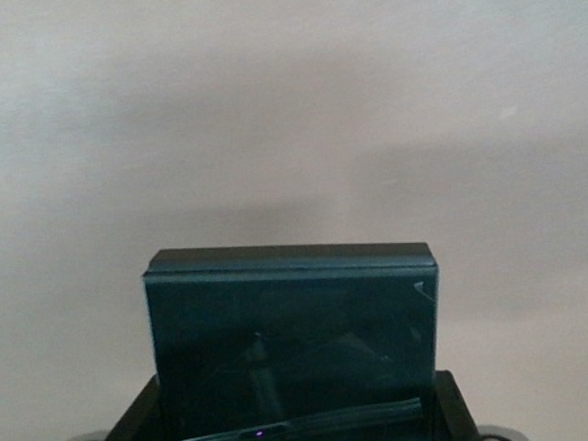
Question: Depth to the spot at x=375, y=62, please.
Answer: 20.5cm

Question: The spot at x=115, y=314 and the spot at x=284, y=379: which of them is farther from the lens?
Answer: The spot at x=115, y=314

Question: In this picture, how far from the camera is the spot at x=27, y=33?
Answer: 21.5cm

